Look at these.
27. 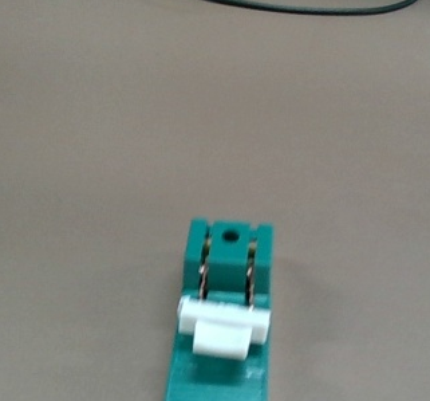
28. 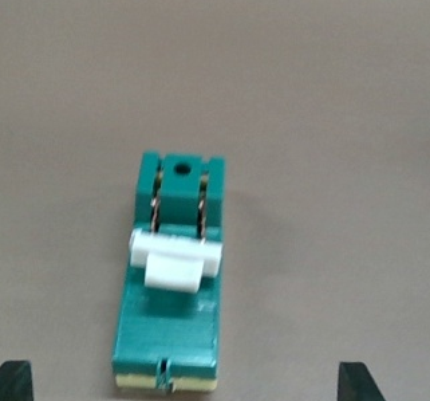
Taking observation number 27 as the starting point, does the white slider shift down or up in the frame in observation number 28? up
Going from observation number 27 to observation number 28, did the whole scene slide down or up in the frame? up
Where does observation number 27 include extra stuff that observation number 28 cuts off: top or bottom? top
